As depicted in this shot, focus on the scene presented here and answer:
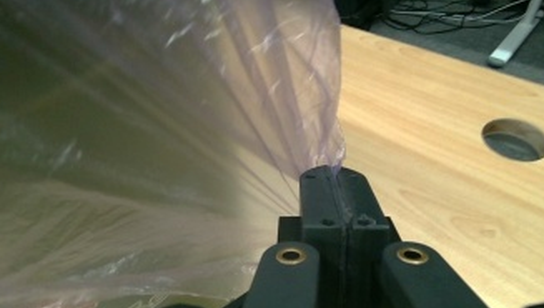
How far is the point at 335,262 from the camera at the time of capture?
3.13 inches

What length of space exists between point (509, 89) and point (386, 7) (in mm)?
1470

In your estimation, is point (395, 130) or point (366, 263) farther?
point (395, 130)

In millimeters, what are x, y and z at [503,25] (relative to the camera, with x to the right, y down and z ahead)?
(1049, -582, 1579)

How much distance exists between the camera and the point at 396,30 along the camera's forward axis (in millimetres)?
1646

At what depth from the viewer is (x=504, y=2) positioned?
65.16 inches

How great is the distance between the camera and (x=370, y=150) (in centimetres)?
28.4

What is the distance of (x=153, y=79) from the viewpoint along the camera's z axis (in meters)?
0.207

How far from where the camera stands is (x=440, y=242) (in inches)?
8.70

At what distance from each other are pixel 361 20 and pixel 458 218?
5.092 feet

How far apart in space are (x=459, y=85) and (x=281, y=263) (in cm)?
32.4

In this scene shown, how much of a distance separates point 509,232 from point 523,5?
1848 mm

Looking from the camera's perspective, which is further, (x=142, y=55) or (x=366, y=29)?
(x=366, y=29)

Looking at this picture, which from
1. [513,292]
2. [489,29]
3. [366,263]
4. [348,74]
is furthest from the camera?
[489,29]

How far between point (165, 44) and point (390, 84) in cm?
21.8

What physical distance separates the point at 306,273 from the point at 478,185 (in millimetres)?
231

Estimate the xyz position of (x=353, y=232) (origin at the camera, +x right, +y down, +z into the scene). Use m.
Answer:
(0.018, 0.017, 0.079)

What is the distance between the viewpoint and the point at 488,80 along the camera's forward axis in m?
0.329

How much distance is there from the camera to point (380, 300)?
0.075 meters

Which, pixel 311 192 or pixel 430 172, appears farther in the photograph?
pixel 430 172

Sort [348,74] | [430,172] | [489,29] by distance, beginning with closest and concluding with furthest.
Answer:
1. [430,172]
2. [348,74]
3. [489,29]

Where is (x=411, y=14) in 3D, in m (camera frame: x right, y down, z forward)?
(0.671, -0.669, 1.708)

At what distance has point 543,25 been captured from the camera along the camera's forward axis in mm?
1539
